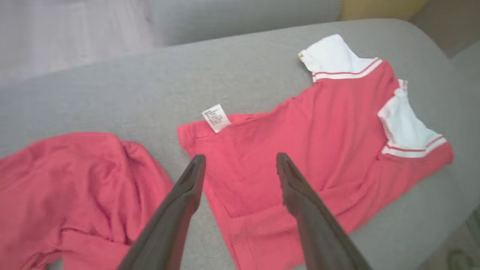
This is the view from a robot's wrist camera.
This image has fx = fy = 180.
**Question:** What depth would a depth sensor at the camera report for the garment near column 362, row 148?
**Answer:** Depth: 0.276 m.

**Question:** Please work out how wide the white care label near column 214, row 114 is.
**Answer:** Best guess: 0.025 m.

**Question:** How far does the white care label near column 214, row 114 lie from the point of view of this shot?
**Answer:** Close to 0.233 m.

